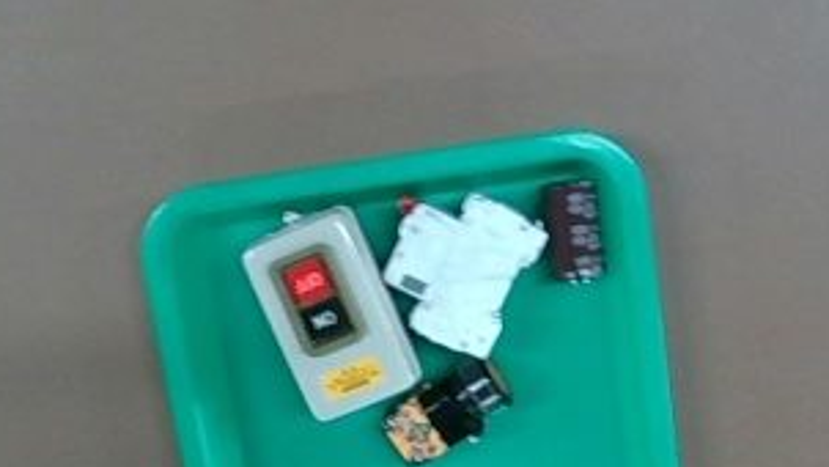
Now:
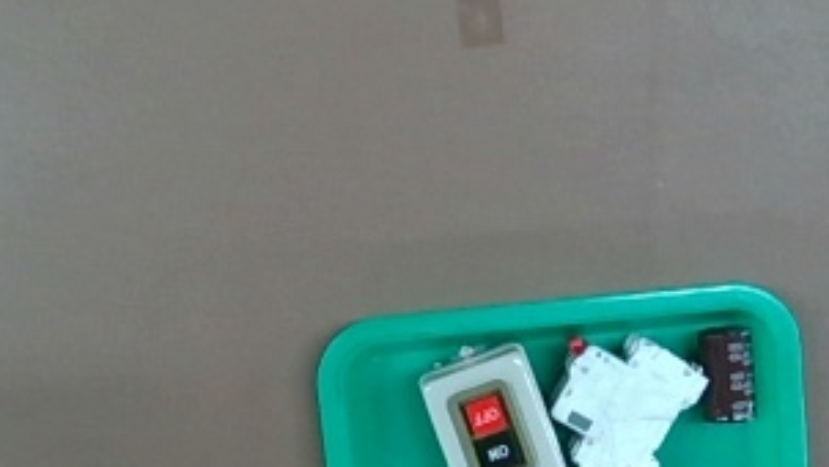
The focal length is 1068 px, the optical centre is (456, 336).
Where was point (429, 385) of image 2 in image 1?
[250, 253]
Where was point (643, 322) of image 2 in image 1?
[483, 178]
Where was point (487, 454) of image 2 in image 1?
[312, 322]
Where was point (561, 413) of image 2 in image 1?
[394, 277]
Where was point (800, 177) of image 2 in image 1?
[643, 13]
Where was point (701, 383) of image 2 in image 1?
[540, 238]
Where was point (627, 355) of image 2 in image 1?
[460, 213]
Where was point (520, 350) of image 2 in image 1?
[346, 212]
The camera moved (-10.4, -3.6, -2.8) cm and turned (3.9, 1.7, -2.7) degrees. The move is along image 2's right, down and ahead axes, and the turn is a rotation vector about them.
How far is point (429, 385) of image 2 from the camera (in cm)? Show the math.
In image 1: (250, 253)
Lens distortion: small
Corrected for the turn = (250, 253) rotated by (-3.9, -1.7, 2.7) degrees = (220, 315)
Disparity in x = 220 - 429 = -209 px
Pixels from centre = 220 - 456 = -236 px
Depth = (focal length * move right - pixels from centre * move ahead) / disparity = (1068 * (-10.4) - (-236) * (-2.8)) / (-209) = (-11107.2 - 660.8) / (-209) = -11768 / (-209) = 56.3 cm
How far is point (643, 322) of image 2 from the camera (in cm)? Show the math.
In image 1: (483, 178)
Lens distortion: small
Corrected for the turn = (483, 178) rotated by (-3.9, -1.7, 2.7) degrees = (457, 252)
Disparity in x = 457 - 643 = -186 px
Pixels from centre = 457 - 456 = 1 px
Depth = (focal length * move right - pixels from centre * move ahead) / disparity = (1068 * (-10.4) - 1 * (-2.8)) / (-186) = (-11107.2 - (-2.8)) / (-186) = -11104.4 / (-186) = 59.7 cm
